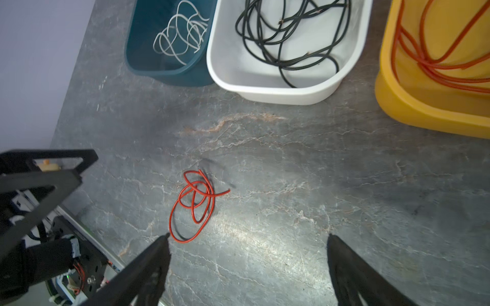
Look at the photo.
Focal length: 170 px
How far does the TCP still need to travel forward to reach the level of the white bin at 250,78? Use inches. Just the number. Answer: 8.0
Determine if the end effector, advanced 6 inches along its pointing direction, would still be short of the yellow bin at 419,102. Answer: no
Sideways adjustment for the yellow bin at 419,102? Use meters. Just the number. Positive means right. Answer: +0.127
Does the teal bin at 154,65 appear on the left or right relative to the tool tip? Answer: left
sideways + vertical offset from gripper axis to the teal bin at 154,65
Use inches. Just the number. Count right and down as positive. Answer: (-6.5, -2.8)
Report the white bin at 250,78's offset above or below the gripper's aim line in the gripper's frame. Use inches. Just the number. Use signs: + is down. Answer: -2.3
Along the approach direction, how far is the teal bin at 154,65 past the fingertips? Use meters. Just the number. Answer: 0.276
